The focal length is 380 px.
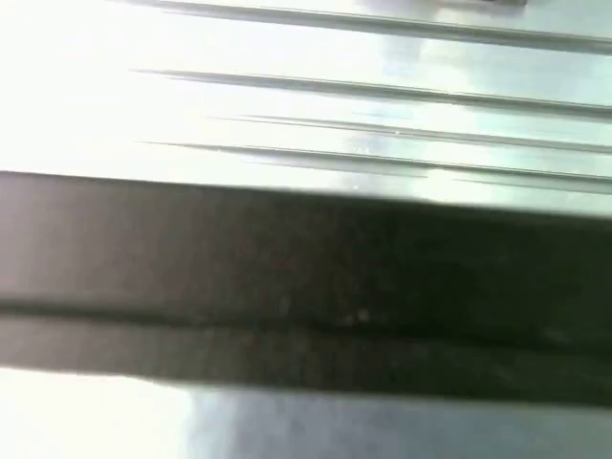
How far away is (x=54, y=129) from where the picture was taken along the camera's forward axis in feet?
0.653

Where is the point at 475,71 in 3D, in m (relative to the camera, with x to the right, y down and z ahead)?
(0.095, -0.091, 0.208)

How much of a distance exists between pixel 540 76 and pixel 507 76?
0.75 inches

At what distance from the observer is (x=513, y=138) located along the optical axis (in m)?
0.210

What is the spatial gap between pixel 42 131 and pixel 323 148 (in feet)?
0.491

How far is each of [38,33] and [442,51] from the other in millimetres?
218

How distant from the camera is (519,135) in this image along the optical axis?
0.210 meters

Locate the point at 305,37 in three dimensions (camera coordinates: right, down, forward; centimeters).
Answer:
(0.0, -10.8, 20.7)

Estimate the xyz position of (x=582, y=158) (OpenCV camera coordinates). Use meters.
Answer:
(0.156, -0.043, 0.210)

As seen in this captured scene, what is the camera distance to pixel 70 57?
20.2 centimetres

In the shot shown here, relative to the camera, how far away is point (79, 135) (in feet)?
0.657

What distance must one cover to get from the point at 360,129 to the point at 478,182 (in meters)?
0.071

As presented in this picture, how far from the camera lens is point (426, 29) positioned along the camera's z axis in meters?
0.210

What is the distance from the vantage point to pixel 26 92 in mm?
199

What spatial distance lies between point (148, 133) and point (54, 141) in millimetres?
49

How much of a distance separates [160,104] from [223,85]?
36 mm

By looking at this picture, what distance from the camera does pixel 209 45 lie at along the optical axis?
0.673ft

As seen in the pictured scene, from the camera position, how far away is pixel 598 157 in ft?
0.689
